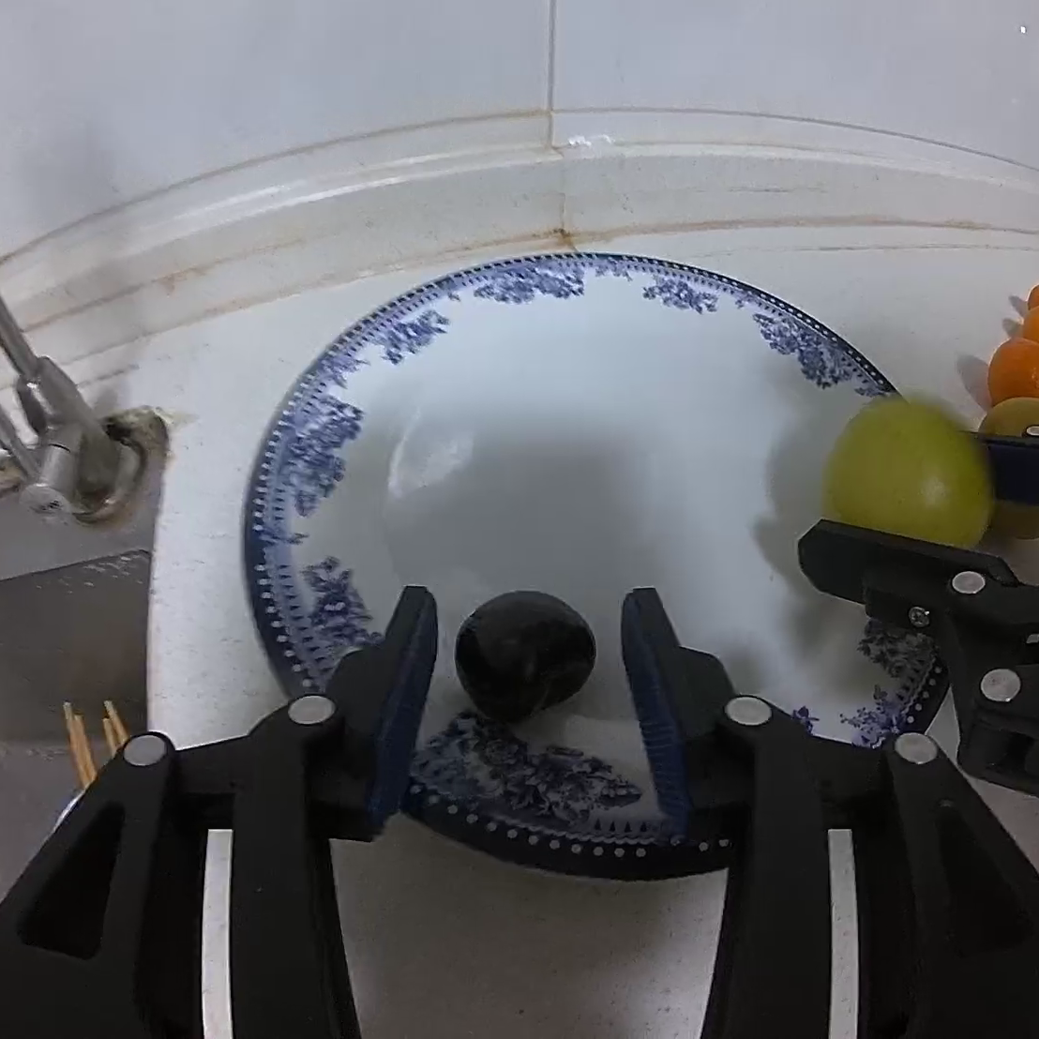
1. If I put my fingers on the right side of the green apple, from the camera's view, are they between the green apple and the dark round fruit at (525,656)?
no
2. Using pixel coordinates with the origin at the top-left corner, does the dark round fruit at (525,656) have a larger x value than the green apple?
no
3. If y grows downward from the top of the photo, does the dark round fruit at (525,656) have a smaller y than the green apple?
no
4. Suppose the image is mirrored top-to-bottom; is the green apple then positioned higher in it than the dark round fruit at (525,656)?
no
